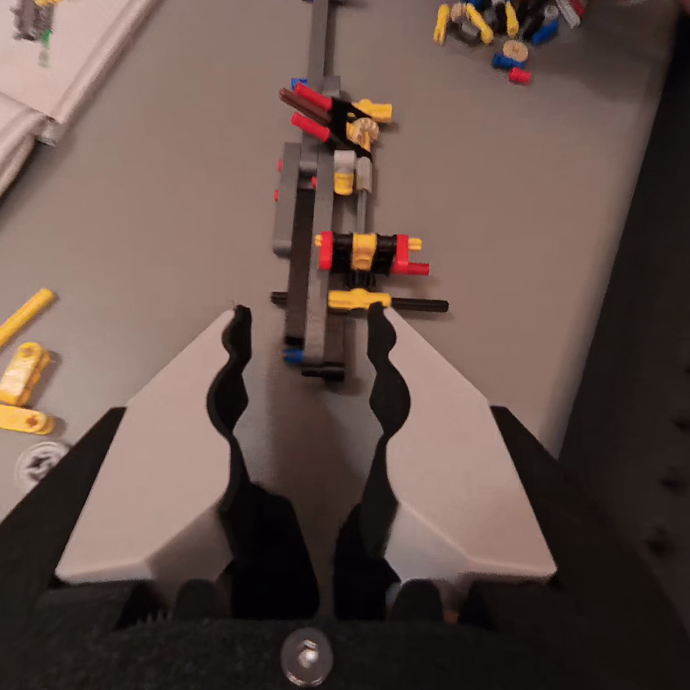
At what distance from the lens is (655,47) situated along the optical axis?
25.1 cm

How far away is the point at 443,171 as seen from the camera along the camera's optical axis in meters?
0.21

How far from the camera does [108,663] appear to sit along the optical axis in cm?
4.5

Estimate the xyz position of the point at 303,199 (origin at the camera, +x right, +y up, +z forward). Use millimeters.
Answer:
(-18, 62, 184)

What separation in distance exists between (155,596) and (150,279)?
13.9cm

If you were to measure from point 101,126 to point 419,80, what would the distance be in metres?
0.15

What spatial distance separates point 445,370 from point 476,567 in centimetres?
5.2

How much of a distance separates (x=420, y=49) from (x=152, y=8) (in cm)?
13.9

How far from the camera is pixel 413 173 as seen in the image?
8.03 inches

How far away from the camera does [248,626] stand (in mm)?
50

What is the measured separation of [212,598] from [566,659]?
1.81 inches

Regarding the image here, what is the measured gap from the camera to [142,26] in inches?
8.40

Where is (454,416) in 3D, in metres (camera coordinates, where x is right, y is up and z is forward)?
(0.023, -0.016, 0.093)

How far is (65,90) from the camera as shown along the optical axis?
190 millimetres

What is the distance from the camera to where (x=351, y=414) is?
0.16 metres

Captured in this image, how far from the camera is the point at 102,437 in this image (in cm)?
8.1

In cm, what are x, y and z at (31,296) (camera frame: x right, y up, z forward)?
(-12.6, 1.9, 16.2)
